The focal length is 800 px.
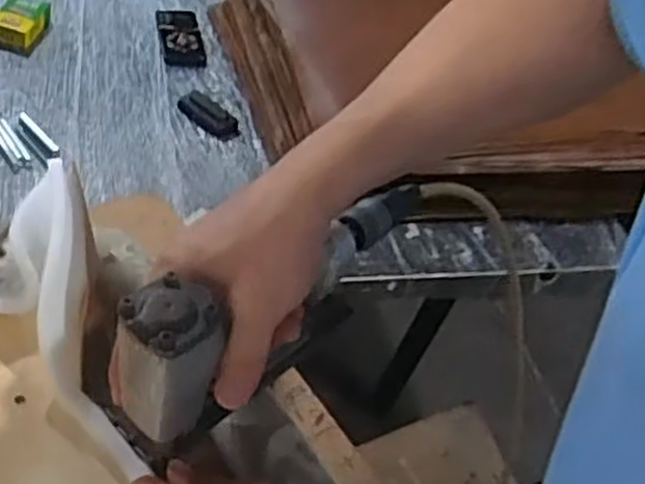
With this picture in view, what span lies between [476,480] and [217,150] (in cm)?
75.7

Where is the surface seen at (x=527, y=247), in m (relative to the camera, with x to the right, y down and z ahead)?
(0.291, 0.005, 1.298)

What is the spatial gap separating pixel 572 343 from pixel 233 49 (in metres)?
0.890

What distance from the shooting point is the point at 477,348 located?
167.7 centimetres

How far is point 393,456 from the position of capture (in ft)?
5.300

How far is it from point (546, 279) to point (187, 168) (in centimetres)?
54.8

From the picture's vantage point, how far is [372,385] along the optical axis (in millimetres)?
1612

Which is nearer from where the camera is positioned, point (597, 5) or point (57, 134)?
point (597, 5)

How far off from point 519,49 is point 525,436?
135.2 cm

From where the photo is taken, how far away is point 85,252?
550mm

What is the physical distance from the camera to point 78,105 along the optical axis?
4.099ft

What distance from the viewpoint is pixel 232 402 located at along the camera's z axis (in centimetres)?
45.2

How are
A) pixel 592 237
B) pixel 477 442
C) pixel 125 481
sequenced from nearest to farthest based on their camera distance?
pixel 125 481, pixel 592 237, pixel 477 442

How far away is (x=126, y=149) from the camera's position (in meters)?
1.214

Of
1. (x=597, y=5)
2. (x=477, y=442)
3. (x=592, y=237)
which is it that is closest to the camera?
(x=597, y=5)

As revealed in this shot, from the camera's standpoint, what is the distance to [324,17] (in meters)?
1.285

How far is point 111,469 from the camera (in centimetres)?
50.1

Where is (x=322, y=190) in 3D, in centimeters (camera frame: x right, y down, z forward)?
(-0.2, -2.8, 44.7)

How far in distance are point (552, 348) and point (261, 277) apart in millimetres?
1389

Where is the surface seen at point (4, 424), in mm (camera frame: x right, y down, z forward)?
(-210, 122, 508)

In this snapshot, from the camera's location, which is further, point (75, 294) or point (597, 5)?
point (75, 294)

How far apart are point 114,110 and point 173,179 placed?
17.2cm
